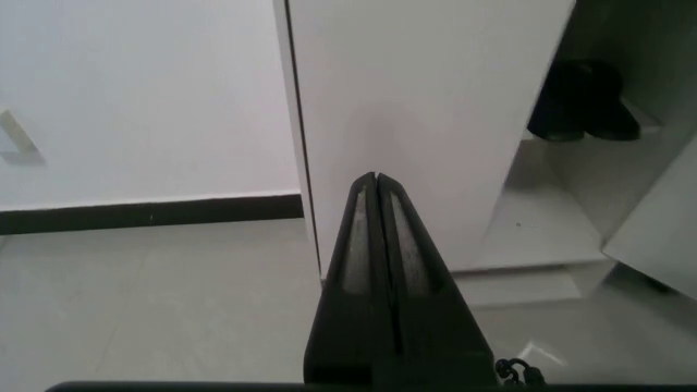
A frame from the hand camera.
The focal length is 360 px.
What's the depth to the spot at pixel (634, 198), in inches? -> 20.6 in
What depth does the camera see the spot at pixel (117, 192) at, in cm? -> 75.1 cm
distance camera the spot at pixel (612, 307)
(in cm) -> 67.0 cm
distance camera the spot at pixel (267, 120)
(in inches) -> 25.8 in
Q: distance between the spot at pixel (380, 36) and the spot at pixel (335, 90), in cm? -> 6.1 cm
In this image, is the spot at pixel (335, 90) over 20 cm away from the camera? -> yes
